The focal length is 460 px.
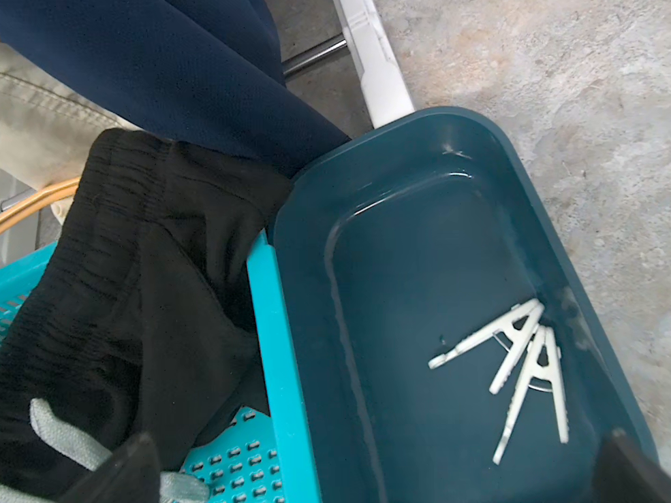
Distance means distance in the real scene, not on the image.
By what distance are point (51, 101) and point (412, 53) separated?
26.8cm

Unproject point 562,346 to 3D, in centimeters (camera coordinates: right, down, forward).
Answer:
(14.0, 5.4, 27.3)

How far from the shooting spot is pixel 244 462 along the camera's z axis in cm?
34.2

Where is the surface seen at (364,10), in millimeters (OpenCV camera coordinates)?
(25, -185, 359)

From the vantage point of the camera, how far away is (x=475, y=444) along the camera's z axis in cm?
28.5

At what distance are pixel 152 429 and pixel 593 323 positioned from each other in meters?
0.235

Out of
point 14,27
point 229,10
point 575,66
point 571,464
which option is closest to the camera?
point 14,27

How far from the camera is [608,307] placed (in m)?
0.273

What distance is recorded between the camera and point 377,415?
1.027ft

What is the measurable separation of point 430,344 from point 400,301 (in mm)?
34

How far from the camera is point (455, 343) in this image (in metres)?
0.304

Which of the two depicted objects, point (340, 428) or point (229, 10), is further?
point (340, 428)

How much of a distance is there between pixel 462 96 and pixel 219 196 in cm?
20.9

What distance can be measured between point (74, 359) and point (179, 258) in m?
0.078

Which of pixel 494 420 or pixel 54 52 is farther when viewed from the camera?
pixel 494 420

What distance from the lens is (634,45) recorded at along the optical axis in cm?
30.4

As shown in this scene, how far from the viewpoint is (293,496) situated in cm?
22.1

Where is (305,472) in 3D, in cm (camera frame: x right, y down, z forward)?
(-1.2, 9.2, 22.1)

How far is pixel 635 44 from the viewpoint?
305 mm

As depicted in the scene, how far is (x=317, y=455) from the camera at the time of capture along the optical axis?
9.08 inches

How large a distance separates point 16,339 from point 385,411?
213 mm

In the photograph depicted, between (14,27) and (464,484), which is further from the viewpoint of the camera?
(464,484)

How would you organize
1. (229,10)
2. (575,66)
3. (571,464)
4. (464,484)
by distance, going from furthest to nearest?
(575,66) → (464,484) → (571,464) → (229,10)
